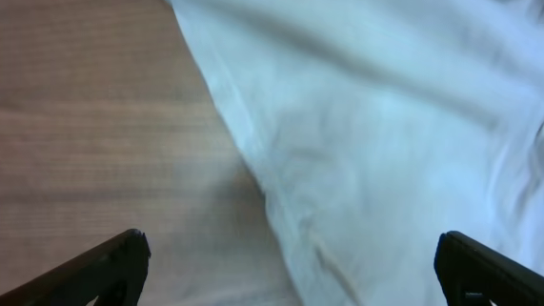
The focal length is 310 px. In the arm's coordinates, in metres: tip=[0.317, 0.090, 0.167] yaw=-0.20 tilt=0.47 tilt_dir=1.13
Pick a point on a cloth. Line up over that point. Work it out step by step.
Cloth: pixel (401, 76)
Where the gripper would land: (267, 177)
Offset right in the image ≈ 0.124 m
Offset up in the image ≈ 0.093 m
Image right, in the arm's axes = (cos(yaw), sin(yaw)) = (cos(-0.20), sin(-0.20)) = (0.980, -0.199)
Image up, in the arm's axes = (-sin(yaw), cos(yaw)) = (0.199, 0.980)
Move = offset right × image right + offset up × image up = 0.124 × (0.980, -0.199) + 0.093 × (0.199, 0.980) = (0.140, 0.066) m
Target = tip + move = (0.317, 0.090) + (0.140, 0.066) = (0.457, 0.156) m
Distance to move = √(0.140² + 0.066²) = 0.155 m
Lined up before moving (within 0.02 m)? 0.155 ≥ 0.02, so no
